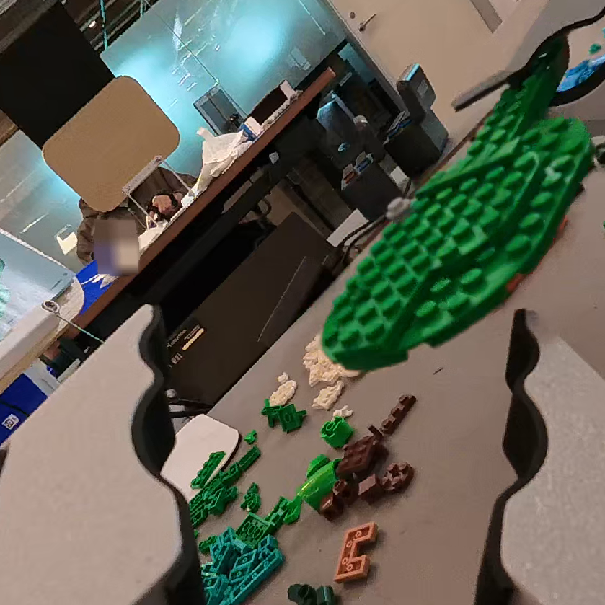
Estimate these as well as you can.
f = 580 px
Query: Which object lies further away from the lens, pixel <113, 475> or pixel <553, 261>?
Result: pixel <553, 261>
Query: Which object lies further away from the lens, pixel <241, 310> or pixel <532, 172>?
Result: pixel <241, 310>
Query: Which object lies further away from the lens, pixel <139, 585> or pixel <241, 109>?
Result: pixel <241, 109>
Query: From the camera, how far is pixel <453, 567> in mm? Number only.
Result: 190
